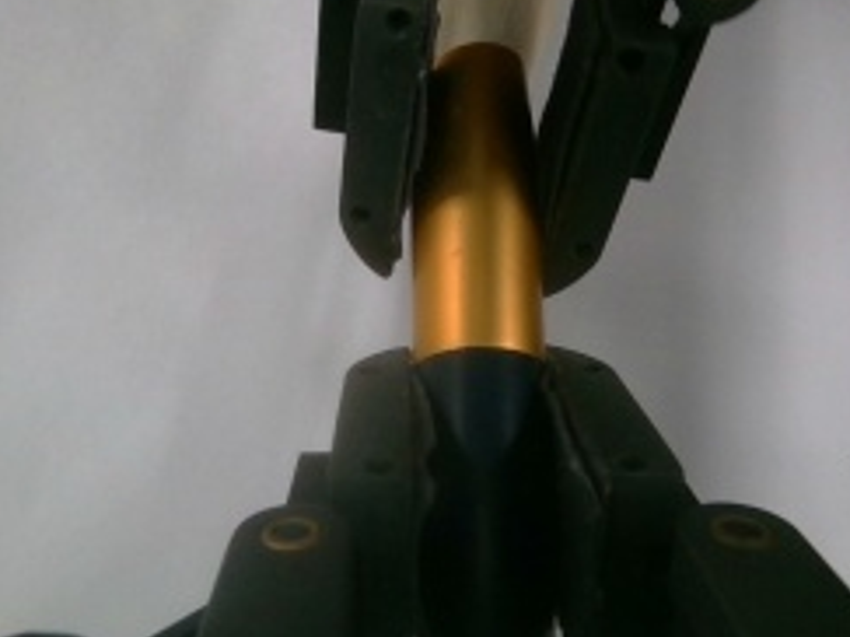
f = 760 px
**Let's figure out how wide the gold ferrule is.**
The width of the gold ferrule is 1.3 cm.

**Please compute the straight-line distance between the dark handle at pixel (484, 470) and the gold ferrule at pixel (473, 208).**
The distance from the dark handle to the gold ferrule is 3.0 cm.

